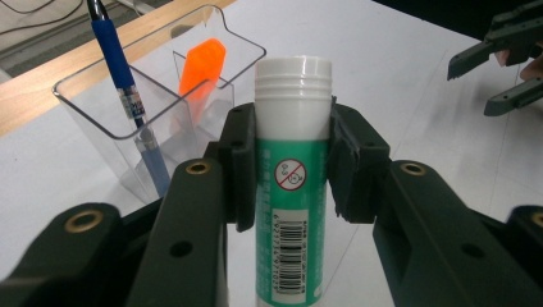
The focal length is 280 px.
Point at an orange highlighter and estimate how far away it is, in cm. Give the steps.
Location: (204, 62)
Edges: (191, 108), (211, 38)
Span in the image = sqrt((211 - 191)**2 + (108 - 38)**2) = 73 px
Physical span ~ 4.3 cm
Distance from the camera = focal length * physical span / span in the image = 280 * 4.3 / 73 = 16.5 cm
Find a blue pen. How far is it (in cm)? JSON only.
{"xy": [103, 24], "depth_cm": 15.4}
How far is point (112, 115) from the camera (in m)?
0.19
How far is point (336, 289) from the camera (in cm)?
19.7
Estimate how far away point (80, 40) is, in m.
1.35
